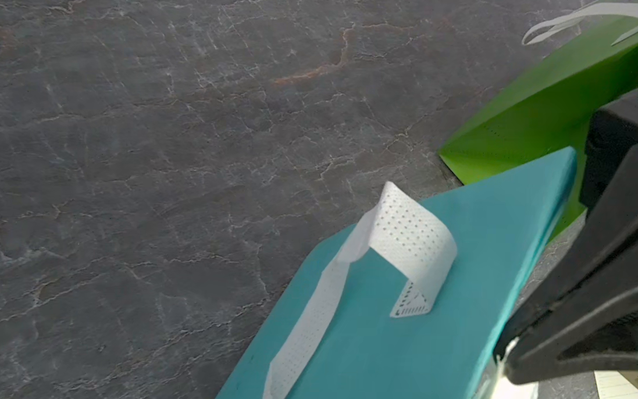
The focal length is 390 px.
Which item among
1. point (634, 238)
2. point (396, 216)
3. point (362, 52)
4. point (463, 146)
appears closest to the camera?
point (634, 238)

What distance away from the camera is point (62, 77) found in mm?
365

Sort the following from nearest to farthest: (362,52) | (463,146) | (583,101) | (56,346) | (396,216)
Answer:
(396,216) → (583,101) → (56,346) → (463,146) → (362,52)

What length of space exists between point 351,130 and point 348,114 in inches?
0.70

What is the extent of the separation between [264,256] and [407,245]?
219 mm

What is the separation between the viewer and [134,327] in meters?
0.30

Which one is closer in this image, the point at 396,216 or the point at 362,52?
the point at 396,216

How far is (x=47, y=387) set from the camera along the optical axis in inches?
11.13

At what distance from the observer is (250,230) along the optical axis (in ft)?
1.13

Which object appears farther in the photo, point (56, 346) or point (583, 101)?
point (56, 346)

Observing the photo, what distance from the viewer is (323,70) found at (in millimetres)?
422

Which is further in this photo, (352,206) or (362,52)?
(362,52)

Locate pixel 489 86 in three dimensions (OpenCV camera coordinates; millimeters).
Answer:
(213, -132, 470)

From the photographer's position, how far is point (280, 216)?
1.160ft

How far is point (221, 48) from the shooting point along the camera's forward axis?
406 mm

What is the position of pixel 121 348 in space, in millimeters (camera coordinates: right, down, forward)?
(-129, 96, 297)

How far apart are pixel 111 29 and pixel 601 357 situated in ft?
1.37

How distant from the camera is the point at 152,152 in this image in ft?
1.17

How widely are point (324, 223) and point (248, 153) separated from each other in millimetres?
85

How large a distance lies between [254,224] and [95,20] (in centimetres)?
19.9

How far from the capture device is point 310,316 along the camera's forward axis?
20.1 centimetres

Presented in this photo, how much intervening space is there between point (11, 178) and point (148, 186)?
7.8 centimetres

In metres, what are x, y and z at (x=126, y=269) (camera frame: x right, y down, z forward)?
(-0.131, 0.049, 0.318)
